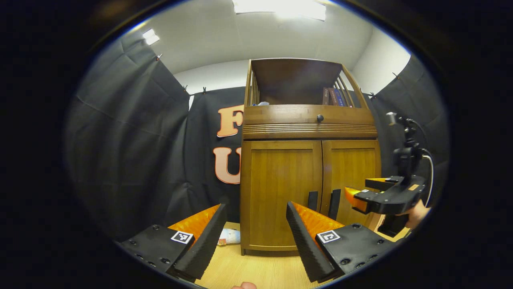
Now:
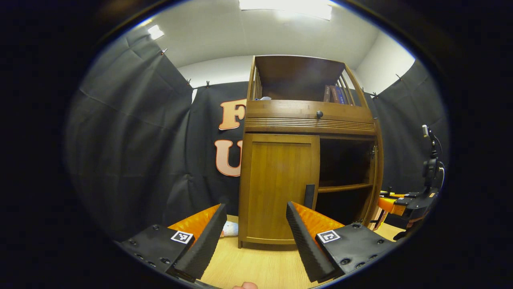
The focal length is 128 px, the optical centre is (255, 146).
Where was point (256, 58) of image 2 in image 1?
[252, 61]
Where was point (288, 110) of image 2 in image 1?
[287, 115]
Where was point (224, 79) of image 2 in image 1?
[220, 84]
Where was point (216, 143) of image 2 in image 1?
[215, 150]
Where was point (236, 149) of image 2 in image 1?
[235, 156]
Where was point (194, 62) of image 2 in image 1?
[190, 67]
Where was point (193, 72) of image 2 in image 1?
[189, 78]
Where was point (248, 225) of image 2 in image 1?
[250, 232]
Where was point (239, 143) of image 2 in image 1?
[238, 150]
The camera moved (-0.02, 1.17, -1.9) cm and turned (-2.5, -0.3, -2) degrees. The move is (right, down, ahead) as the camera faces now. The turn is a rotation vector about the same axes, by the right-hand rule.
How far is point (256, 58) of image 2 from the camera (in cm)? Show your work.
Same point in image 1: (252, 61)
Lens distortion: too large to triangulate
Depth by eye ~ 64.9 cm
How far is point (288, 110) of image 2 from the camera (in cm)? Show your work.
Same point in image 1: (287, 115)
Lens distortion: too large to triangulate
Depth by eye ~ 48.1 cm
